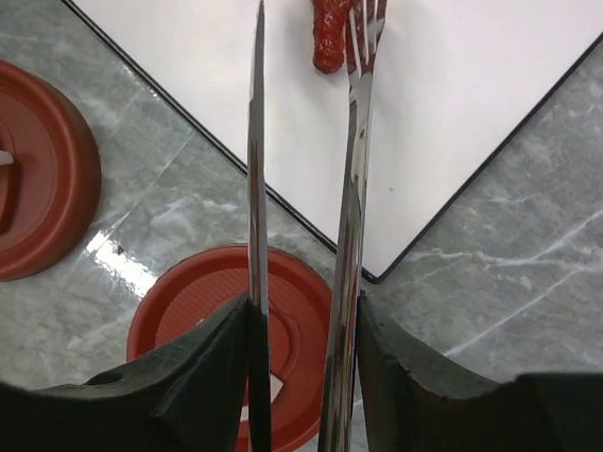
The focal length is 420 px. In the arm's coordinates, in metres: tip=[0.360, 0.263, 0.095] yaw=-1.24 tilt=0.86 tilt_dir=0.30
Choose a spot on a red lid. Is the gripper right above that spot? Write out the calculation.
Red lid: pixel (45, 195)
Going straight down, the gripper lands at: (304, 286)
Offset right in the image ≈ -0.132 m
Offset up in the image ≈ 0.046 m
Image right, in the arm's axes = (cos(yaw), sin(yaw)) = (cos(-1.24), sin(-1.24)) = (0.325, -0.946)
Image up, in the arm's axes = (-sin(yaw), cos(yaw)) = (0.946, 0.325)
Move = offset right * image right + offset up * image up = -0.132 * (0.325, -0.946) + 0.046 * (0.946, 0.325) = (0.001, 0.140) m
Goal = tip + move = (0.360, 0.263) + (0.001, 0.140) = (0.361, 0.403) m
Length of the move = sqrt(0.001^2 + 0.140^2) = 0.140 m
Lined up (within 0.02 m)? 0.140 >= 0.02, so no
